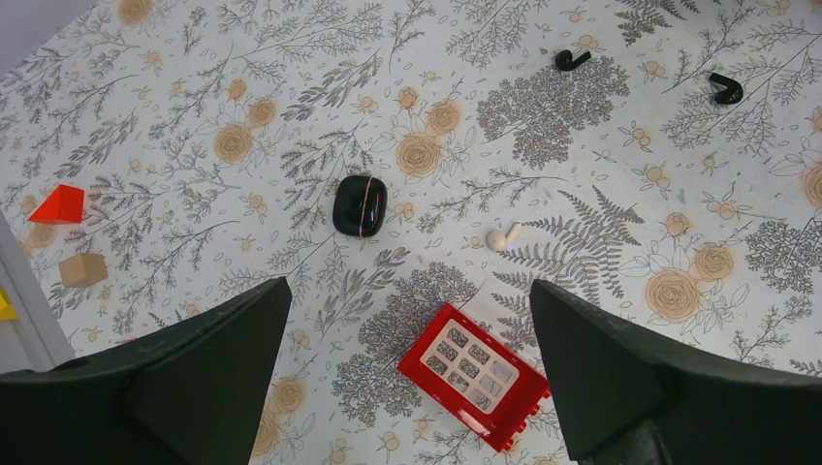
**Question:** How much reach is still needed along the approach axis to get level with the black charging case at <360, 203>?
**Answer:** Around 16.4 cm to go.

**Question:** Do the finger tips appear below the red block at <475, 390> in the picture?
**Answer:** No.

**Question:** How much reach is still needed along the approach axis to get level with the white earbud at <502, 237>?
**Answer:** Around 13.7 cm to go.

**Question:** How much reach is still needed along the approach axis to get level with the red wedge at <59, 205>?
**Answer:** Around 19.6 cm to go.

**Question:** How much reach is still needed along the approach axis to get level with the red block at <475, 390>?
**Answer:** Around 3.9 cm to go.

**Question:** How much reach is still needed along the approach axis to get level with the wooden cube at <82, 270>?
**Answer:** Around 13.9 cm to go.

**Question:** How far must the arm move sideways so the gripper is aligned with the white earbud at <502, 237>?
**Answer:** My estimate is 7.5 cm right.

